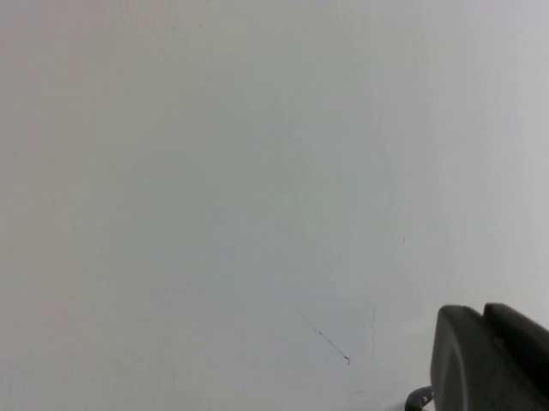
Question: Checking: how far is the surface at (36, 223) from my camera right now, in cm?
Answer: ~42.4 cm

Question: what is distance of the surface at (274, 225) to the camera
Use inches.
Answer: ~21.1 in

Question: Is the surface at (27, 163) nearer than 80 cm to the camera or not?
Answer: yes

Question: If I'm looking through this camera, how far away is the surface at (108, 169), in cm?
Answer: ~44.8 cm

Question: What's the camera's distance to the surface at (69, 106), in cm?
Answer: ~42.7 cm

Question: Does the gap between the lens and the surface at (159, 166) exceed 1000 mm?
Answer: no

